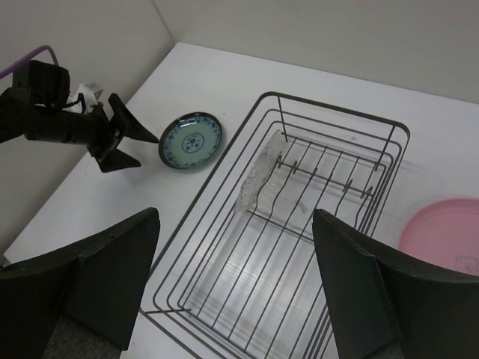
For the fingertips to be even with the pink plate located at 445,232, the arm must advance 13.9 centimeters.
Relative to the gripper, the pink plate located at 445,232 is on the right.
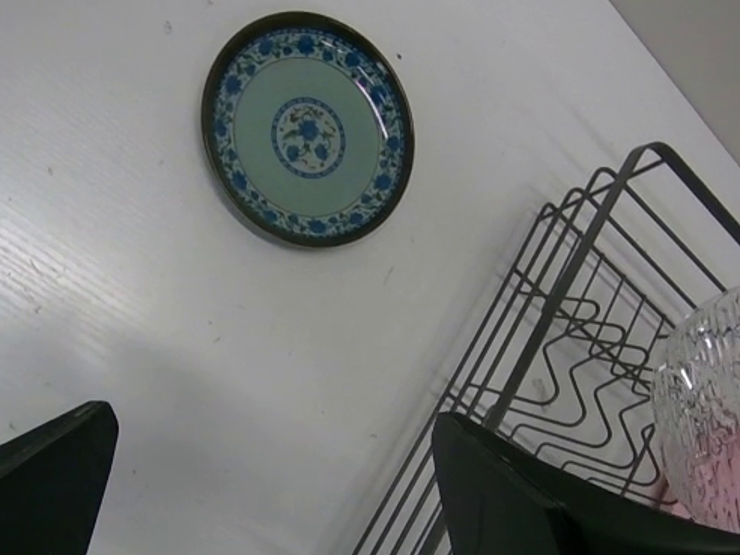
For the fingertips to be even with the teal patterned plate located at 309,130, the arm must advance 28.5 centimeters.
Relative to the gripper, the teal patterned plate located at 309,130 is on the right.
